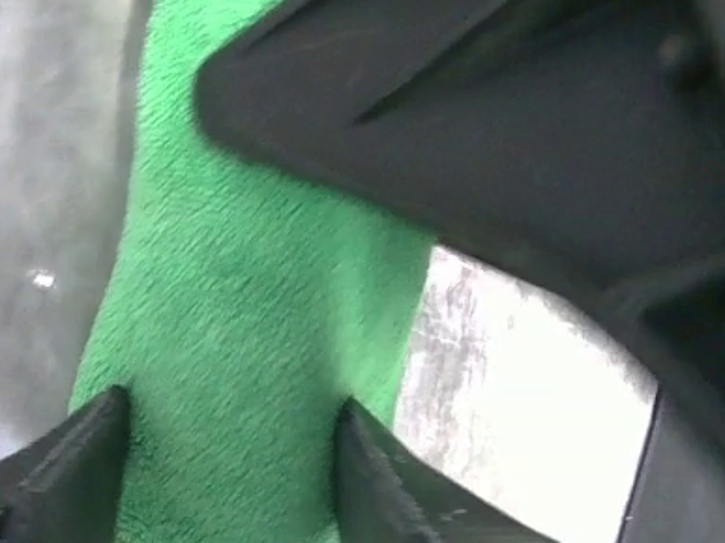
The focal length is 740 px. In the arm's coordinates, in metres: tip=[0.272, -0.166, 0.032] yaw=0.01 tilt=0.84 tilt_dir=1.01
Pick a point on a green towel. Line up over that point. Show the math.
Green towel: at (265, 294)
Where the gripper would land: (226, 413)
Gap right in the picture ≈ 0.003 m
Gap up in the picture ≈ 0.025 m
Picture right, in the arm's axes = (cos(yaw), sin(yaw)) = (cos(0.01), sin(0.01)) = (1.000, 0.010)
Picture up, in the arm's axes = (-sin(yaw), cos(yaw)) = (-0.010, 1.000)
Move = gap right × picture right + gap up × picture up = 0.003 × (1.000, 0.010) + 0.025 × (-0.010, 1.000) = (0.003, 0.025) m
New position = tip + move = (0.272, -0.166) + (0.003, 0.025) = (0.275, -0.141) m
Distance to move = √(0.003² + 0.025²) = 0.025 m
Lined up before moving (within 0.02 m)? 0.025 ≥ 0.02, so no
